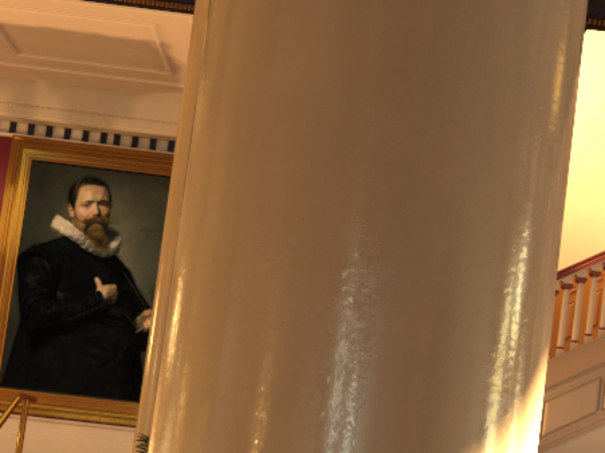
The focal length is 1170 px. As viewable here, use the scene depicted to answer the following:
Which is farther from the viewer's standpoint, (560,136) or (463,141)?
(560,136)

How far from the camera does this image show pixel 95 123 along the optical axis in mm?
14796

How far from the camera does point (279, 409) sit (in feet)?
2.93

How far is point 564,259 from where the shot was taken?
15056 mm

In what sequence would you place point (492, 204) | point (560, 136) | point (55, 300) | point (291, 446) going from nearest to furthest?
point (291, 446), point (492, 204), point (560, 136), point (55, 300)

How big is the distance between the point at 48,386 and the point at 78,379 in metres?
0.37

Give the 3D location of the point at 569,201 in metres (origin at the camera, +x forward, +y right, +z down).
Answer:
(15.21, 3.50, -0.32)

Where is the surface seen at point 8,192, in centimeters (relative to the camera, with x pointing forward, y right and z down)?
(1496, -365, -40)

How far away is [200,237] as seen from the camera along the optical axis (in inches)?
38.8

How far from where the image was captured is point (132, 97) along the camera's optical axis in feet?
48.7

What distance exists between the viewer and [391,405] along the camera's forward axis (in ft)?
2.91

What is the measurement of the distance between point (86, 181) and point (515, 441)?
47.2ft

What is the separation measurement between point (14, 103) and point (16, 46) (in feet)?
4.46

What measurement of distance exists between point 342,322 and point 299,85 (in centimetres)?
20

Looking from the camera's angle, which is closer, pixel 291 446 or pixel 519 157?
pixel 291 446

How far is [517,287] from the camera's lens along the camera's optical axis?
953 mm

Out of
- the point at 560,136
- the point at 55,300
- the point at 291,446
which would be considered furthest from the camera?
the point at 55,300

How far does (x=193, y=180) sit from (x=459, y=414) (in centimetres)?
31

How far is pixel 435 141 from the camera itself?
3.05 ft

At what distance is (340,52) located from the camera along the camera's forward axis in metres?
0.95

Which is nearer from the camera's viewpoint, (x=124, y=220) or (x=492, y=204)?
(x=492, y=204)

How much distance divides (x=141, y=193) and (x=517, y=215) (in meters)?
14.2

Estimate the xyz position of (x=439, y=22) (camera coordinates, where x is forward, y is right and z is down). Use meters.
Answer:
(0.95, 0.11, -0.16)
